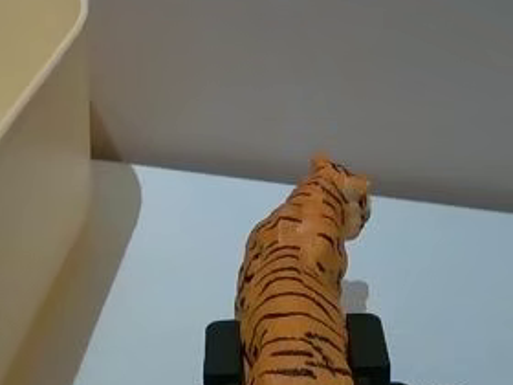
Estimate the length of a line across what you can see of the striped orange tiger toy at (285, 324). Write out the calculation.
Physical span ≈ 2.5 cm
Opposite edges: (238, 322), (345, 327)
Span in pixels = sqrt((345 - 238)^2 + (327 - 322)^2) = 107 px
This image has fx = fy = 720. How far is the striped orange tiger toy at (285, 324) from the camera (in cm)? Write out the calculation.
Depth = focal length * physical span / span in pixels = 720 * 2.5 / 107 = 16.8 cm
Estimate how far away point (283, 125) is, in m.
0.285
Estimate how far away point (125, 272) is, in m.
0.243
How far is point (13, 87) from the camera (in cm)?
26.3
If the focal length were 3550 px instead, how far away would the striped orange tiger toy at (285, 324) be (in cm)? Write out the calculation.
Depth = focal length * physical span / span in pixels = 3550 * 2.5 / 107 = 82.9 cm
